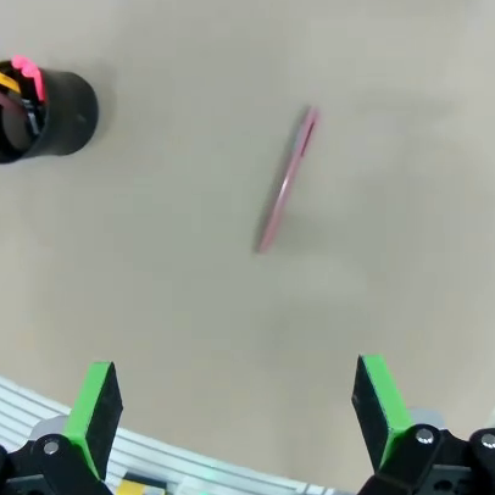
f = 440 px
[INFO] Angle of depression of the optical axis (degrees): 75
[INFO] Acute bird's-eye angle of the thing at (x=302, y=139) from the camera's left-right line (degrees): 70
